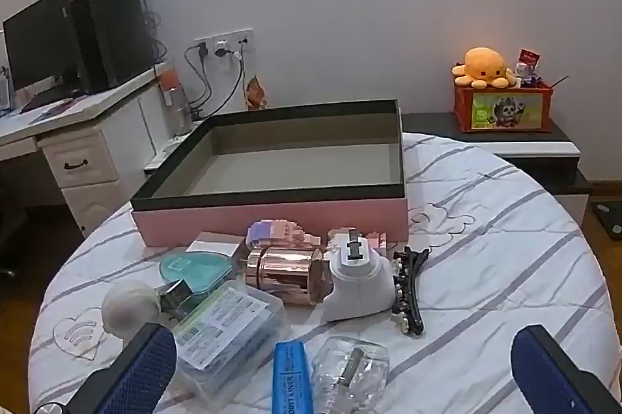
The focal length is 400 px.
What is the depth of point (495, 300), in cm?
29.0
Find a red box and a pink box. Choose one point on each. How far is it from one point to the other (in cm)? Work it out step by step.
Red box: pixel (516, 108), depth: about 122.5 cm
Pink box: pixel (324, 166), depth: about 50.4 cm
Gap across the image: about 67.8 cm
Depth gap = 122.5 - 50.4 = 72.1 cm
Total distance = sqrt(gap across the image^2 + depth gap^2) = sqrt(67.8^2 + 72.1^2) = 99.0 cm
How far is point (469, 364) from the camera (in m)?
0.246
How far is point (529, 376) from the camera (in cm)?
9.3
